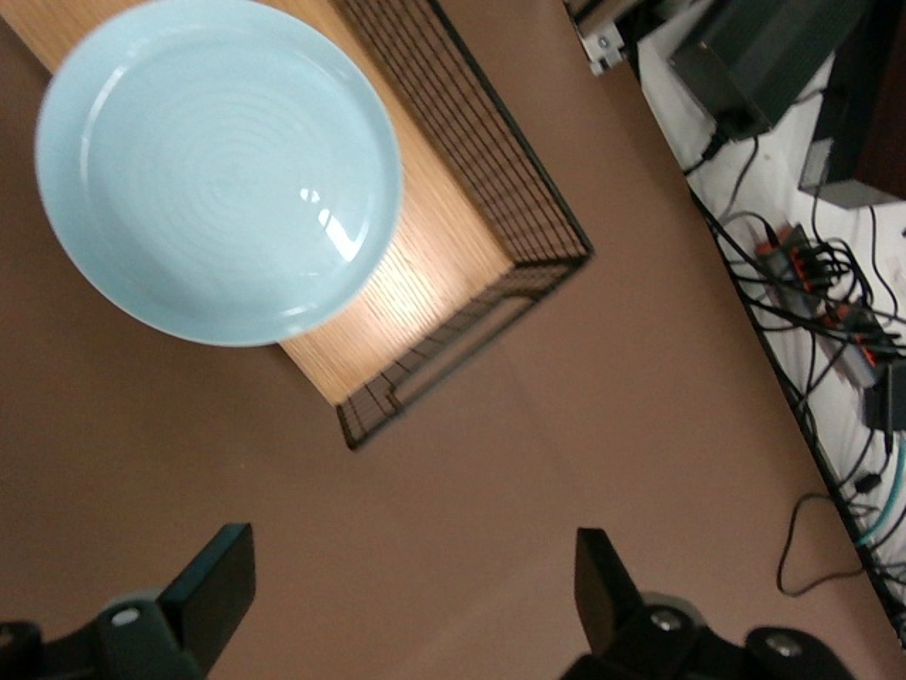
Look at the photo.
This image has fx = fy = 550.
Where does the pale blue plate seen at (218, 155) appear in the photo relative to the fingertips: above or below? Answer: Above.
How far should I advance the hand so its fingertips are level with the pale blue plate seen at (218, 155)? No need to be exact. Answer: 16 centimetres forward.
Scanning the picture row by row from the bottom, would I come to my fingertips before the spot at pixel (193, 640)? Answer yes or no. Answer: No.
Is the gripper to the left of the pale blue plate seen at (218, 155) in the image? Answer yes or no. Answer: No
